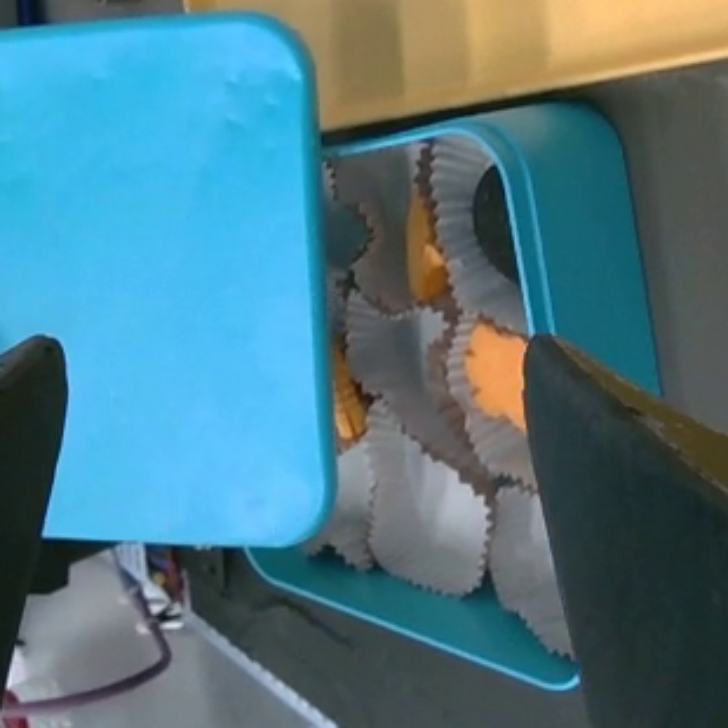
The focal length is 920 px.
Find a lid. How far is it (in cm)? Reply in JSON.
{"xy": [99, 186], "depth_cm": 31.0}
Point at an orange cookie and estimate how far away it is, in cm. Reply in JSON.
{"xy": [496, 351], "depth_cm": 32.9}
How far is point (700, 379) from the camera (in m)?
0.29
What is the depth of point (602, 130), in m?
0.30
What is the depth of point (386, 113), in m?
0.37
